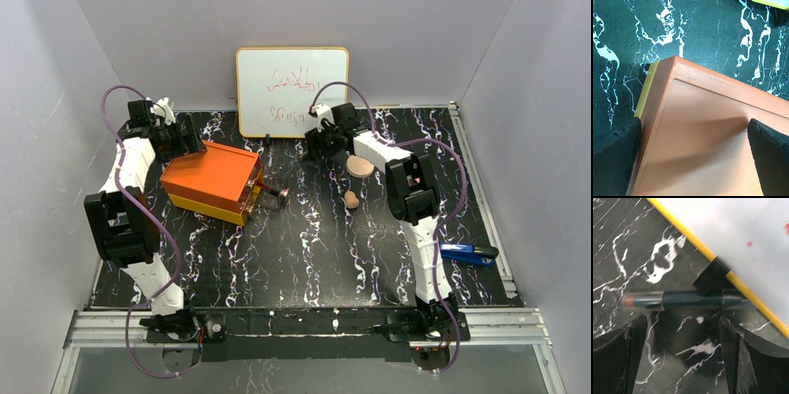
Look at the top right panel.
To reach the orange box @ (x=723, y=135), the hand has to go right.
